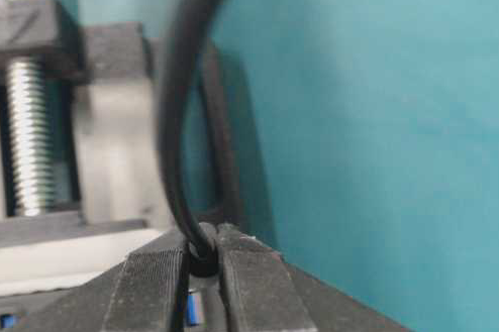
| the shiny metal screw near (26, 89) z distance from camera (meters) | 0.249 |
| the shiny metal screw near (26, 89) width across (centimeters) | 1.4 |
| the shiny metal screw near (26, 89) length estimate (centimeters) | 6.2 |
